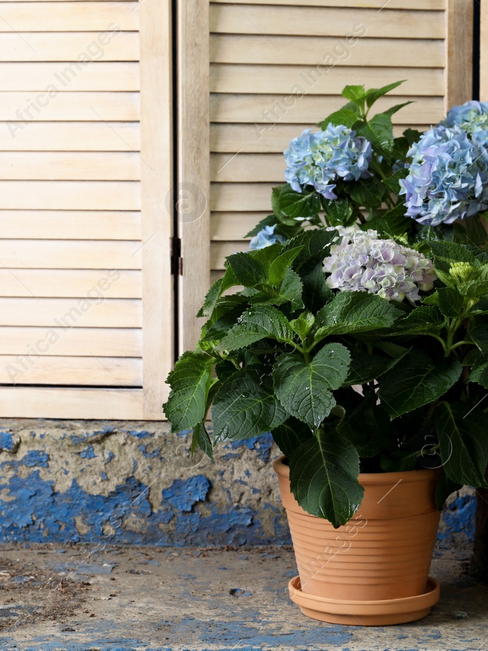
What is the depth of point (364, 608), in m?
3.077
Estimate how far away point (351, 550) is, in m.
3.065
